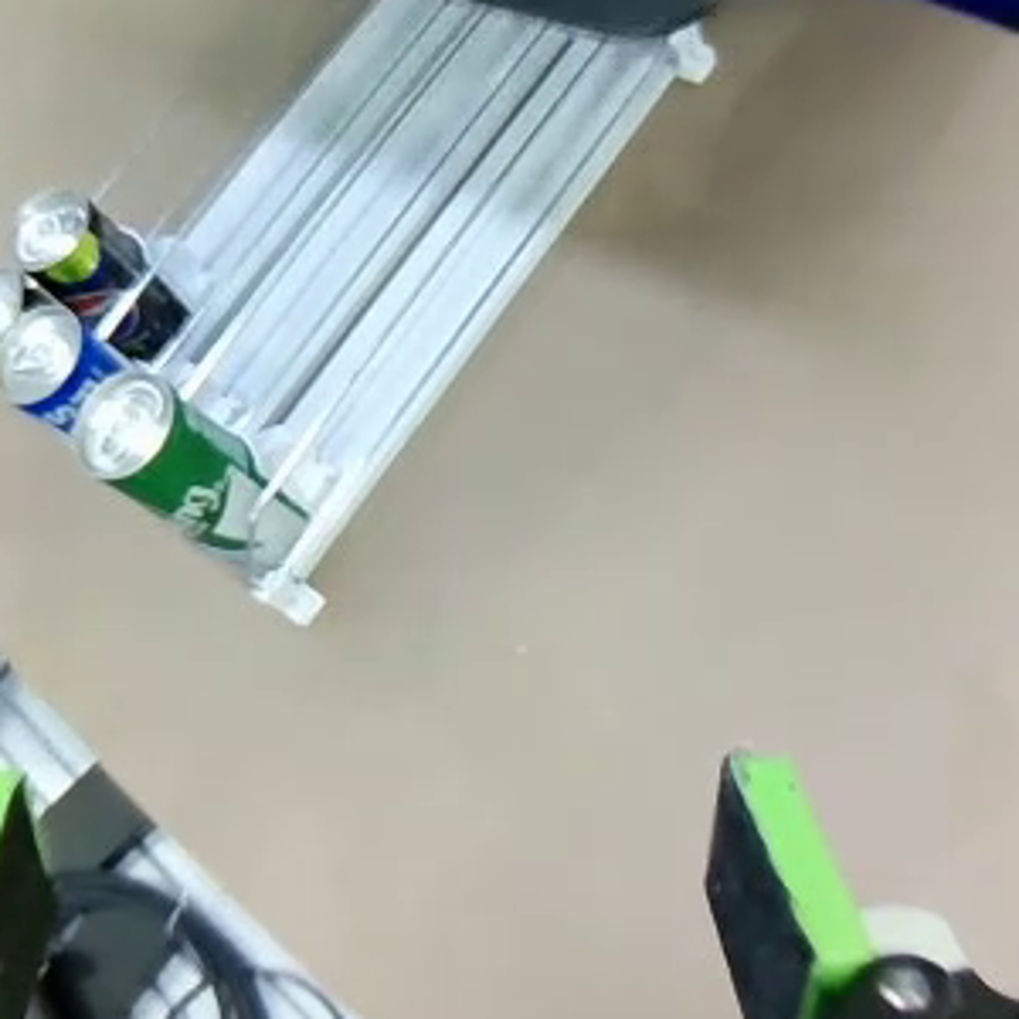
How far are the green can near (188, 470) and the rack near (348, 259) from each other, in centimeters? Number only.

20

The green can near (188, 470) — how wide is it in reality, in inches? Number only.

2

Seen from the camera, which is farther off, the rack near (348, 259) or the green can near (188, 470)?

rack

